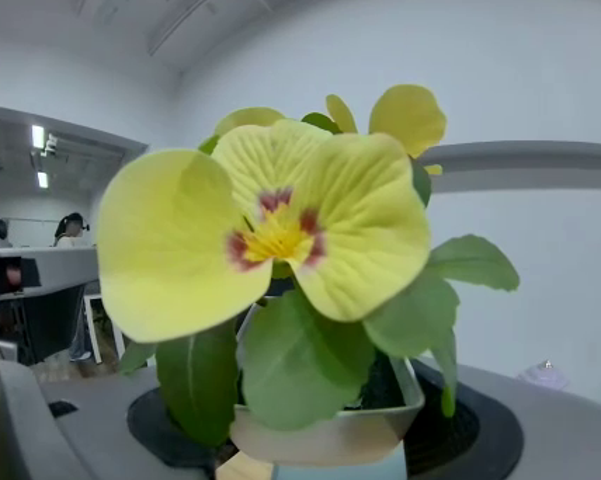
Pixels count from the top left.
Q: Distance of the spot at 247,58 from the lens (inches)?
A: About 54.8in from the camera.
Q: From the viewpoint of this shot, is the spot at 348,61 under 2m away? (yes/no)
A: yes
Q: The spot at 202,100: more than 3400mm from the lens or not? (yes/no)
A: no
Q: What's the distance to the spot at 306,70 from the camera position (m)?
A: The depth is 1.080m.
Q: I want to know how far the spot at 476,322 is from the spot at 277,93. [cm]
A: Just about 164.7cm.
